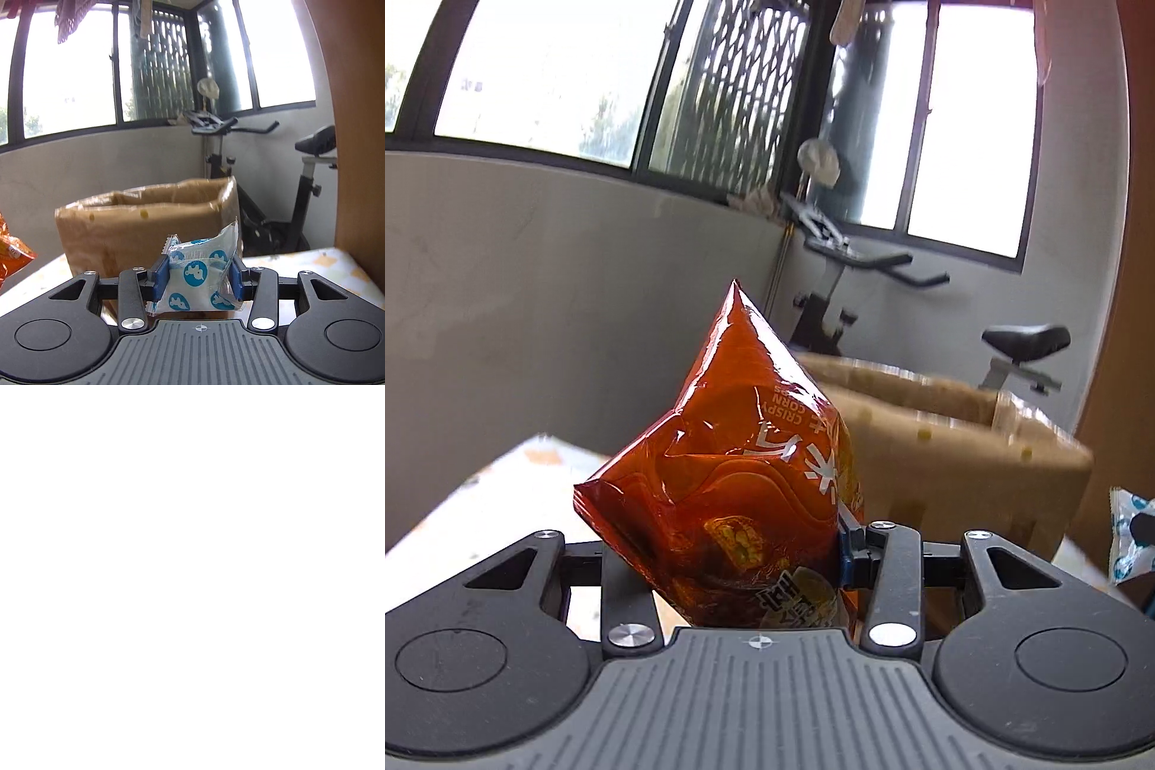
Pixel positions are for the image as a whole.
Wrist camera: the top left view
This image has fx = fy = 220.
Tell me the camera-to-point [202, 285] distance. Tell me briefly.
112 millimeters or so.
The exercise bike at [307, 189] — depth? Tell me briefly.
Looks like 908 millimeters.
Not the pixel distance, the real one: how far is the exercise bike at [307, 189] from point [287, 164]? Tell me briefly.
Looks like 362 millimeters.
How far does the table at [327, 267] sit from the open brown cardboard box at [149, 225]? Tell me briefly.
I get 429 millimeters.
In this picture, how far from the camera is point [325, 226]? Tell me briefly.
Roughly 1084 millimeters.
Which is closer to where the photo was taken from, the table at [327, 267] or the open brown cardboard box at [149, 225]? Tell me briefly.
The open brown cardboard box, I think.
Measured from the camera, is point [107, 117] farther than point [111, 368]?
yes
